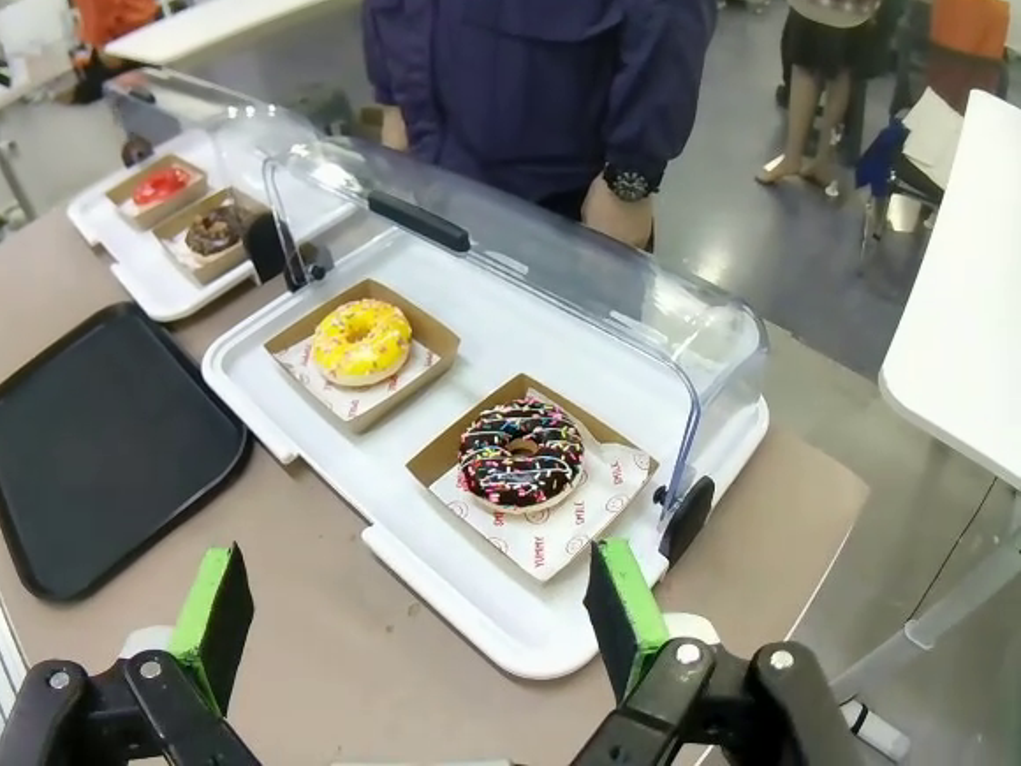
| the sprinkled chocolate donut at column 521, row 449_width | 89 millimeters |
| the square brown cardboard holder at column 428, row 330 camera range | 585 millimeters |
